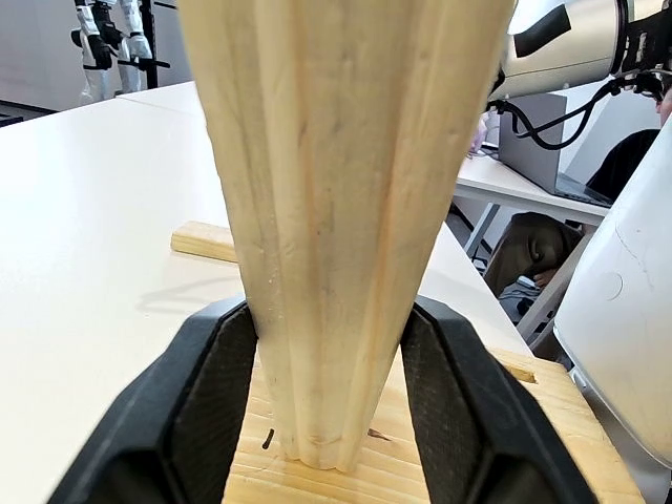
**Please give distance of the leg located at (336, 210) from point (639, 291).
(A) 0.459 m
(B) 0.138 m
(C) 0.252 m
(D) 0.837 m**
(C)

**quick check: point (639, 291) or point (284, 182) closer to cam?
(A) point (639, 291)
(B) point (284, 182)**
(B)

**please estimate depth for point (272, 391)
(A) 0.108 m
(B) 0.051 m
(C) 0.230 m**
(A)

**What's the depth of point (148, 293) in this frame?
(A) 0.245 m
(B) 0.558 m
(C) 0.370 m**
(A)

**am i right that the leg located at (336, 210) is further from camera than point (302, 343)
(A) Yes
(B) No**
(B)

